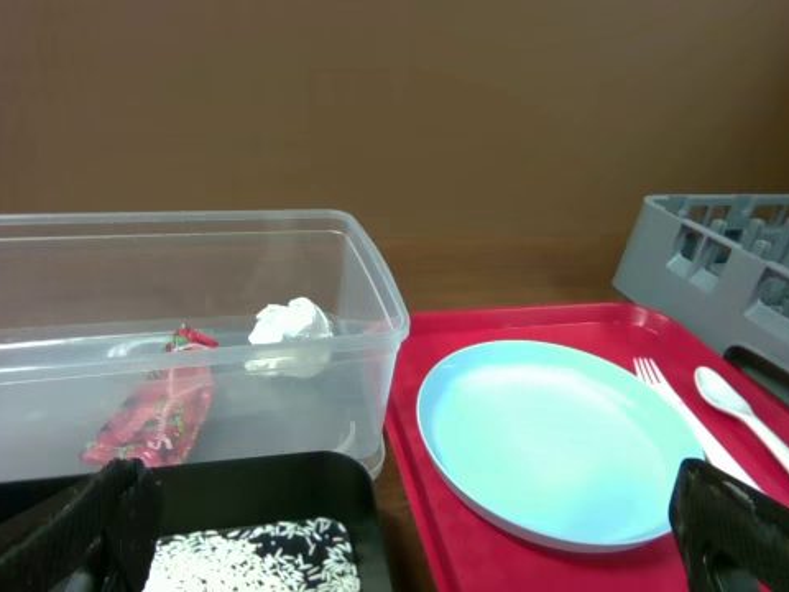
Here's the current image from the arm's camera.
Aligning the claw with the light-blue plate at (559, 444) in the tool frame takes 9.5 cm right and 17.1 cm down.
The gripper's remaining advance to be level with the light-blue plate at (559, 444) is 20.4 cm.
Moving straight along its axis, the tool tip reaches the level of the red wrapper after 12.9 cm.
